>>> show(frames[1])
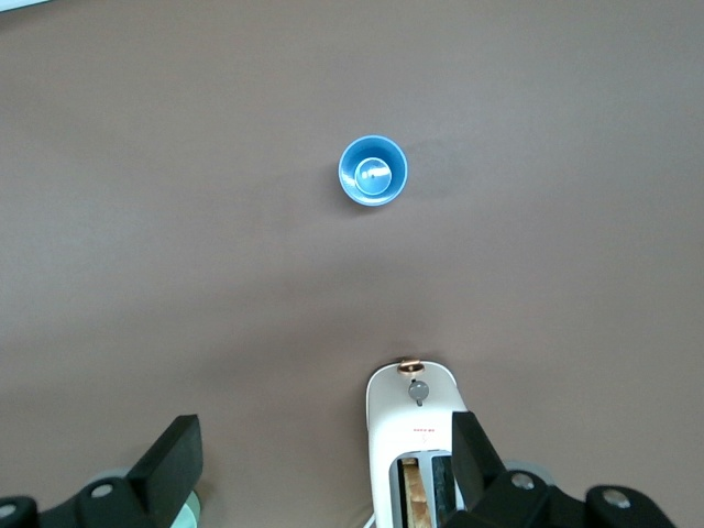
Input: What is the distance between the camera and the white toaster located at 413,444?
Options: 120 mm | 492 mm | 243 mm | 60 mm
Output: 492 mm
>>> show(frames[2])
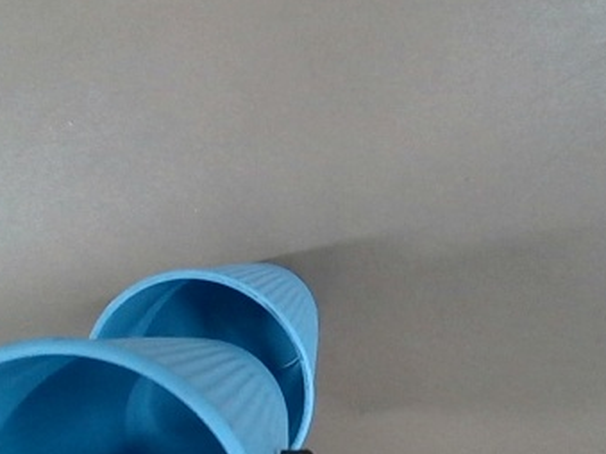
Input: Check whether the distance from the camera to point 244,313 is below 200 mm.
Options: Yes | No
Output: No
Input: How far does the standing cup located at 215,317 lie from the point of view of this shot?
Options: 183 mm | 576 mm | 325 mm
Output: 325 mm
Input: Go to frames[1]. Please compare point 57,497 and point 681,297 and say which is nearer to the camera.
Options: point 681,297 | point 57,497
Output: point 681,297
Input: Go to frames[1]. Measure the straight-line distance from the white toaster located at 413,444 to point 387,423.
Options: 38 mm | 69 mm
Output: 38 mm
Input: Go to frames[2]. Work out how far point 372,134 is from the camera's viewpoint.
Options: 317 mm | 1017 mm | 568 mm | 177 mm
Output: 317 mm
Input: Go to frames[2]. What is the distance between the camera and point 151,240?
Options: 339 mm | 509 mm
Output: 339 mm
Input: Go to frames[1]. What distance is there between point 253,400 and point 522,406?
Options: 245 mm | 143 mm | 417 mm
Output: 417 mm
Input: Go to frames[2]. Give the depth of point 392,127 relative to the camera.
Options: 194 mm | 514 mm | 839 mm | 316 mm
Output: 316 mm
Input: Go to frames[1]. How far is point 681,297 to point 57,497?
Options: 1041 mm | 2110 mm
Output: 1041 mm
